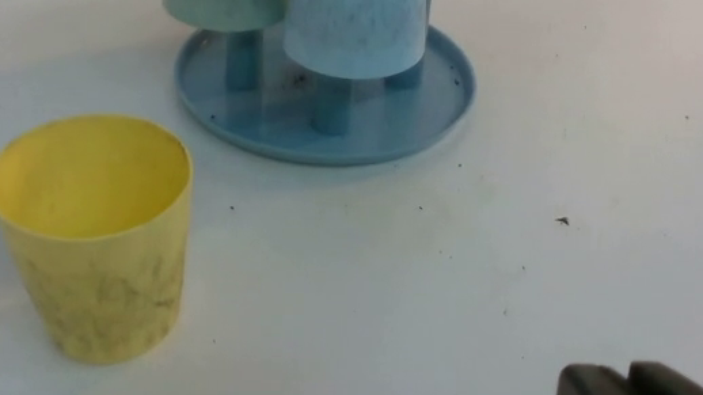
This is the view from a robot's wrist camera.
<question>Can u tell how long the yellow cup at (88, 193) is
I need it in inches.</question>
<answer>It's about 3.9 inches long.</answer>
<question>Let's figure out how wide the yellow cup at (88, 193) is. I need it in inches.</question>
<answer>2.6 inches or so.</answer>
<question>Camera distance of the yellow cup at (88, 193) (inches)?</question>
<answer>I'd estimate 13.5 inches.</answer>
